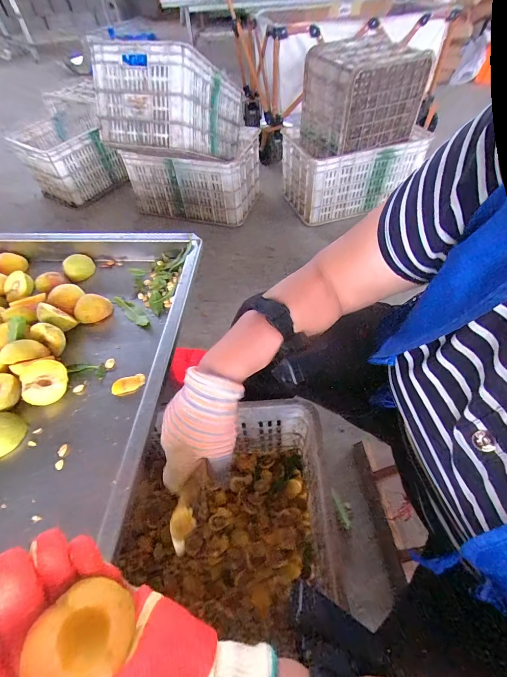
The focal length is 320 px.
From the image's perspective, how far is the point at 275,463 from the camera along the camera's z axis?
0.719 m

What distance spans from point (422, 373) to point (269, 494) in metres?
0.500

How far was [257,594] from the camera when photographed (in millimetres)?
569

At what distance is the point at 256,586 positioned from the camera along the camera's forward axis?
577 mm

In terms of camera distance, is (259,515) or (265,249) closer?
(259,515)

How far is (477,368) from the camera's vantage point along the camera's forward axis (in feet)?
0.787

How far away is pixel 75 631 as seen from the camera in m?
0.203

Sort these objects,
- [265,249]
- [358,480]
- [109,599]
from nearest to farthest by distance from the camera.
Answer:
1. [109,599]
2. [358,480]
3. [265,249]

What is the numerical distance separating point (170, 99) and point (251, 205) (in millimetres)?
580

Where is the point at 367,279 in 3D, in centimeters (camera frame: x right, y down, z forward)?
(12.4, -6.5, 34.6)

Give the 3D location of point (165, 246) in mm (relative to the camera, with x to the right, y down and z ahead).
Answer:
(-177, -184, 634)

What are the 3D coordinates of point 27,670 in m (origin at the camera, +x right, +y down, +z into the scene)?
(-0.131, 0.193, 0.184)

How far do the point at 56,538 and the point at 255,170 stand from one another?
1542 millimetres

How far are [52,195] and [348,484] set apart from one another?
1.808 meters

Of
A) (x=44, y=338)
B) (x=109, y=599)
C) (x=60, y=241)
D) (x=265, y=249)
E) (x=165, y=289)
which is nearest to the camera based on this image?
(x=109, y=599)

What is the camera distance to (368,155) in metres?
1.243

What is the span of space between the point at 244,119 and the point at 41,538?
7.679ft

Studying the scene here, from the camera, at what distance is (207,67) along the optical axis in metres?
1.047

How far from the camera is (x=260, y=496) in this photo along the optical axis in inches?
26.22

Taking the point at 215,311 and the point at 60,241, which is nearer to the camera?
the point at 60,241

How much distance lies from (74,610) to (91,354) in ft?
1.214

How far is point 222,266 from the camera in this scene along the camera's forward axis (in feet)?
4.303

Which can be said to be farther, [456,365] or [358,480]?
[358,480]
